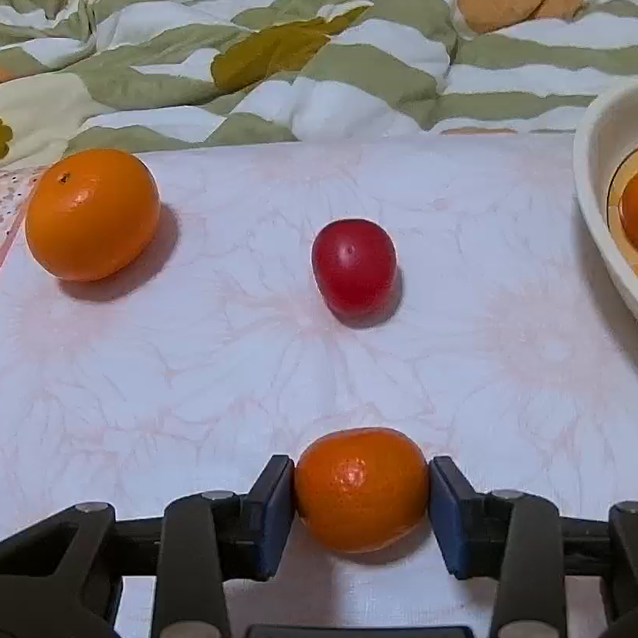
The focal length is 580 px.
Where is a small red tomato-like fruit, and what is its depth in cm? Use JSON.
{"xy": [351, 253], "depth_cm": 19.4}
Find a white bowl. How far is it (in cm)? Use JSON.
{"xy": [634, 113], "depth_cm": 22.8}
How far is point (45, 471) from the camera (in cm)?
18.0
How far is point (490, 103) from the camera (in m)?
0.572
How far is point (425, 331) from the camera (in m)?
0.201
